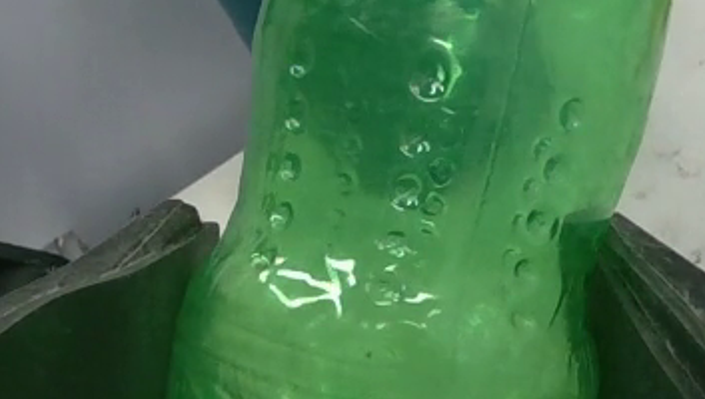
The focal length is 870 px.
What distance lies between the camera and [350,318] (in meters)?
0.110

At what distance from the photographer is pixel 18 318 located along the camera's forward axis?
94mm

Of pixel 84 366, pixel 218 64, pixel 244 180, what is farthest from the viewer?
pixel 218 64

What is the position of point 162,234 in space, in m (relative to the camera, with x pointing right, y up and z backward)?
(-0.027, -0.005, -0.128)

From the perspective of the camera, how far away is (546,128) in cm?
11.0

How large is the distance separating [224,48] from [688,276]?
0.729 m

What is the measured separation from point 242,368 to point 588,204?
4.9 cm

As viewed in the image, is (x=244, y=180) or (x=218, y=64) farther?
(x=218, y=64)

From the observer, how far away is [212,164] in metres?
0.844

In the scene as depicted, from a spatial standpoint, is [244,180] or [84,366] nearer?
[84,366]

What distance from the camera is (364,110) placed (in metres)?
0.111

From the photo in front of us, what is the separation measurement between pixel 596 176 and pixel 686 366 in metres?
0.031

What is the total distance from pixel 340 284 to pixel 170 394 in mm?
29

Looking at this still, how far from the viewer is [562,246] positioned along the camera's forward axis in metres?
0.113

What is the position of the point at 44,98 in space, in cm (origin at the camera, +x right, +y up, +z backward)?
(-26.0, 8.7, -74.7)

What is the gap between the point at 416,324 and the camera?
0.109m

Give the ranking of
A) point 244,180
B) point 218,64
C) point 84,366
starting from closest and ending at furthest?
1. point 84,366
2. point 244,180
3. point 218,64

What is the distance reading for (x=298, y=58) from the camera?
0.114 meters

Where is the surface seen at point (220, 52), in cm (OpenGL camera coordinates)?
(-12.1, 13.7, -80.2)

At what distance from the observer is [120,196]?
815 millimetres

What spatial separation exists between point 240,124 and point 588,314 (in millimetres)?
740

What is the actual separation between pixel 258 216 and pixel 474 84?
33 mm
